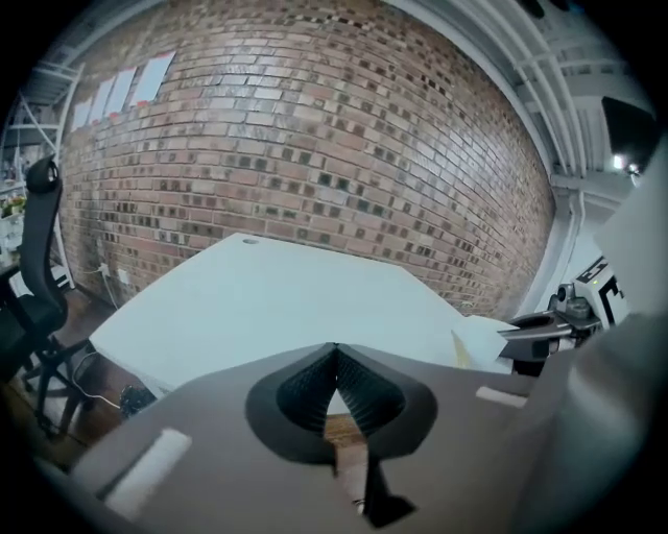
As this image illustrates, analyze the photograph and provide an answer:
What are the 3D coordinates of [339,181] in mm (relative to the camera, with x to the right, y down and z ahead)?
(29, -345, 598)

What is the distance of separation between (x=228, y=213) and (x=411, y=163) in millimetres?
841

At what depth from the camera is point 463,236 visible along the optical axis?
2.664 feet

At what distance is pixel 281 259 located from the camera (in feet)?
1.509

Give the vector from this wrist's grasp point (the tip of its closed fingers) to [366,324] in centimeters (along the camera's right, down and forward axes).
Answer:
(5.5, 5.6, 16.7)

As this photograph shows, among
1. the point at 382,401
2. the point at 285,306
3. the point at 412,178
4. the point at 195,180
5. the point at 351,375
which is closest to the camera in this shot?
the point at 382,401

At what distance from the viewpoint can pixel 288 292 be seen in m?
0.310

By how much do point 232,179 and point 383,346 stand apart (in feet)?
2.406

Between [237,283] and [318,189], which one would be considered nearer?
[237,283]

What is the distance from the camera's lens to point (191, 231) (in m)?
0.548

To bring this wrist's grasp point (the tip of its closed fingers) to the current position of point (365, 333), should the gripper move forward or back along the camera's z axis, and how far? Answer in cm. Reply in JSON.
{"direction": "forward", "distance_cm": 14.5}

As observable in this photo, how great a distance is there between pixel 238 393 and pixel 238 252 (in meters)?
0.450

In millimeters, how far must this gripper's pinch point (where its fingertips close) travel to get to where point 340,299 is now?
230

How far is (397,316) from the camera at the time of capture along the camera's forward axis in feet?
1.079

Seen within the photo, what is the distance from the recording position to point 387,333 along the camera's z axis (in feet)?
0.878

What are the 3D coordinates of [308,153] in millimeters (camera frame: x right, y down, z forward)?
(-95, -439, 534)

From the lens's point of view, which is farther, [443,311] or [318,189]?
[318,189]

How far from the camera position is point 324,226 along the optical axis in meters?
0.661

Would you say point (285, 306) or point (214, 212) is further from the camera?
point (214, 212)

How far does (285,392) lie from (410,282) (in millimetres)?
620

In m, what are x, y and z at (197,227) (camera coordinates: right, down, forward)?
(-0.588, -0.166, 0.551)

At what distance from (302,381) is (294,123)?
747 millimetres

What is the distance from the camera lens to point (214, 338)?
6.35 inches

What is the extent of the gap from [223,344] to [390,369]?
0.633ft

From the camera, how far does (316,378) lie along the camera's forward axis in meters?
0.082

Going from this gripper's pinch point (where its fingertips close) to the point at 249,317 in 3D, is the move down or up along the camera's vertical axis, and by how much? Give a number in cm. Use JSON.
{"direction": "down", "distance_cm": 2.6}

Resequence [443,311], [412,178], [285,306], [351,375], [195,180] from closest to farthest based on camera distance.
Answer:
[351,375], [285,306], [443,311], [195,180], [412,178]
